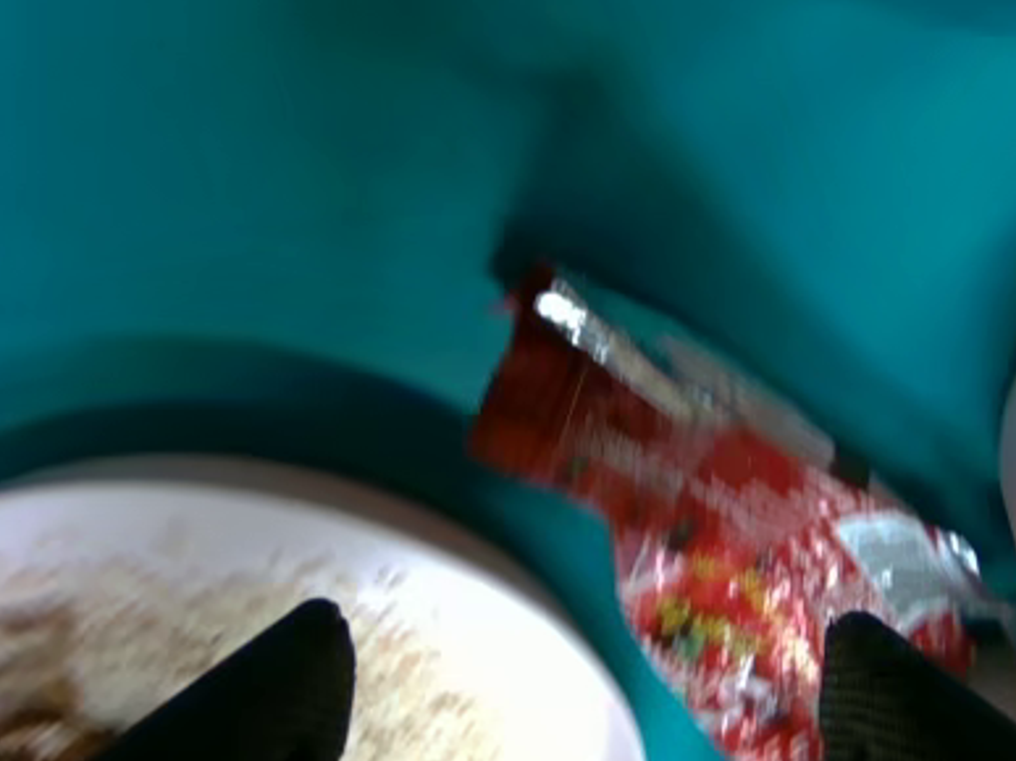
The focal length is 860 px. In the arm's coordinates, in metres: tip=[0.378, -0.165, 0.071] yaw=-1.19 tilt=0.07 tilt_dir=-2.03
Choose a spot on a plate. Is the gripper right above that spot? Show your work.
Plate: at (200, 523)
Spot straight below the gripper: (576, 461)
Gap right in the picture ≈ -0.074 m
Gap up in the picture ≈ -0.038 m
Picture right, in the arm's axes = (cos(yaw), sin(yaw)) = (cos(-1.19), sin(-1.19)) = (0.372, -0.928)
Picture up, in the arm's axes = (-sin(yaw), cos(yaw)) = (0.928, 0.372)
Move = gap right × picture right + gap up × picture up = -0.074 × (0.372, -0.928) + (-0.038) × (0.928, 0.372) = (-0.063, 0.055) m
New position = tip + move = (0.378, -0.165) + (-0.063, 0.055) = (0.315, -0.110) m
Length of the move = √((-0.063)² + 0.055²) = 0.084 m
Lined up (within 0.02 m)? 0.084 ≥ 0.02, so no
